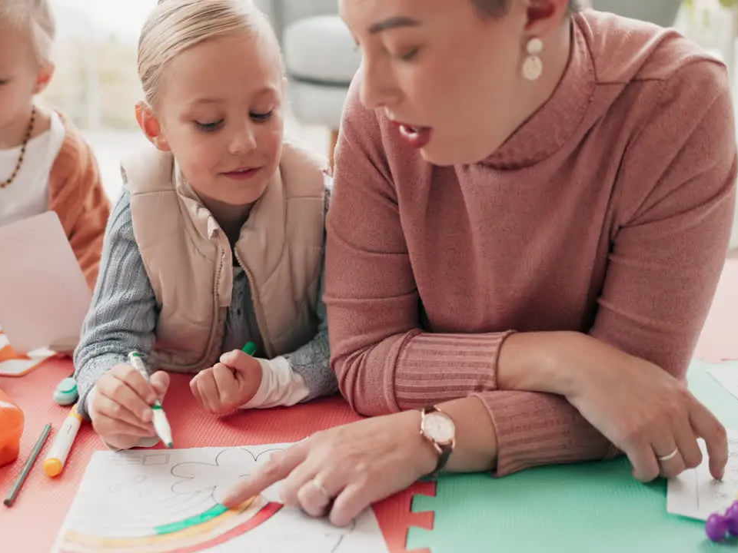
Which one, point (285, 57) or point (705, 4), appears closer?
point (285, 57)

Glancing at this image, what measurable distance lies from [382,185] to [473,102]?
0.71 ft

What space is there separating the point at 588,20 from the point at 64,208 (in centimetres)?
95

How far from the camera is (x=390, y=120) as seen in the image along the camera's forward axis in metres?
1.04

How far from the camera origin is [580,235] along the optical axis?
1.04m

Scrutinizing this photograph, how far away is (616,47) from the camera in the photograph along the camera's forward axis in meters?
1.00

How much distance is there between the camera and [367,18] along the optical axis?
2.86 feet

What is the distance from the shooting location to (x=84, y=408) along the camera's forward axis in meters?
1.15

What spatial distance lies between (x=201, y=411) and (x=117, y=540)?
32 centimetres

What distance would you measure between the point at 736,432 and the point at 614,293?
27 cm

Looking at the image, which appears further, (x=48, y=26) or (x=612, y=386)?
(x=48, y=26)

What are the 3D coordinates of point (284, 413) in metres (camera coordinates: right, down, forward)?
(-0.11, 0.18, 1.21)

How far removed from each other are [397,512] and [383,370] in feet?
0.66

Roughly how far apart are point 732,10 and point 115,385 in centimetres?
271

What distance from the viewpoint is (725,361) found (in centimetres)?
147

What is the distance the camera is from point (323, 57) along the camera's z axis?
2.53 meters

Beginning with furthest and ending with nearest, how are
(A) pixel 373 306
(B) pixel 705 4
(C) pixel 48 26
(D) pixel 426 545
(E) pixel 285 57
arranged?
(B) pixel 705 4
(E) pixel 285 57
(C) pixel 48 26
(A) pixel 373 306
(D) pixel 426 545

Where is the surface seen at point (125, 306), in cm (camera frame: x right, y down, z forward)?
(-32, 4, 121)

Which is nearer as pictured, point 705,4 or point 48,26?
point 48,26

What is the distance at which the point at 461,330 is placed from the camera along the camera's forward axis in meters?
1.16

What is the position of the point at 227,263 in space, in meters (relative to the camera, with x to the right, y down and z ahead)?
(-0.19, -0.02, 1.22)

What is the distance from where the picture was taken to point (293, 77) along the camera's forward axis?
272 centimetres

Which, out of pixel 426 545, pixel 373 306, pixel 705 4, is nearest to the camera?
pixel 426 545
